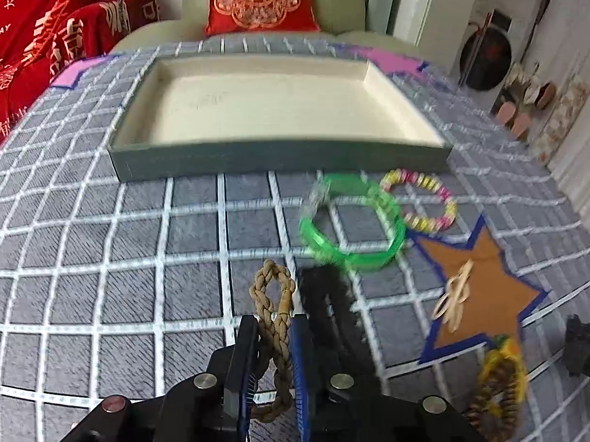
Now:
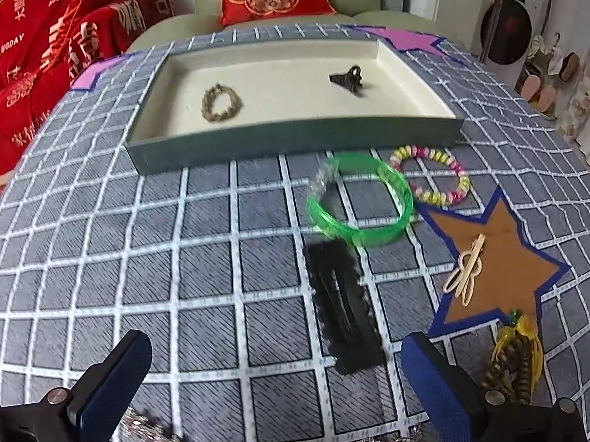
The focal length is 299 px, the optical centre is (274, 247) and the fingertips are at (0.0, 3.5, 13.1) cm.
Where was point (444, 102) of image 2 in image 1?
[430, 128]
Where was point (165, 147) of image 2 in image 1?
[148, 154]
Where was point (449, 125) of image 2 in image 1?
[436, 151]
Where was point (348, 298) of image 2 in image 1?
[342, 324]
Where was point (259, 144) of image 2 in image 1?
[247, 159]
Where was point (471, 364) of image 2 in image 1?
[460, 388]
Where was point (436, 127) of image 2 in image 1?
[423, 153]
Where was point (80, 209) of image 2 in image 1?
[55, 215]
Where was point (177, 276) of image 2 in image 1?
[161, 296]
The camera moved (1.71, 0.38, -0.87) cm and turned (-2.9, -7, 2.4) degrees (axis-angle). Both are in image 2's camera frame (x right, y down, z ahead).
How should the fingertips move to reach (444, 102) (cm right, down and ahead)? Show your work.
Same point in image 1: (430, 128)
Lens distortion: too large to triangulate
Depth ≈ 23.5 cm
Right of the camera ≈ 16.7 cm
Down from the camera ≈ -14.3 cm
From the fingertips = (right, down, depth) − fingertips = (16.7, -14.3, 23.5) − (0.0, 3.5, 13.1) = (16.7, -17.8, 10.4) cm
Would the fingertips close on that exact spot? no
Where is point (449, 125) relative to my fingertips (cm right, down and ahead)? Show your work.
Same point in image 1: (436, 151)
Lens distortion: too large to triangulate
Depth ≈ 21.6 cm
Right of the camera ≈ 15.4 cm
Down from the camera ≈ -10.8 cm
From the fingertips = (right, down, depth) − fingertips = (15.4, -10.8, 21.6) − (0.0, 3.5, 13.1) = (15.4, -14.3, 8.5) cm
Would the fingertips close on that exact spot? no
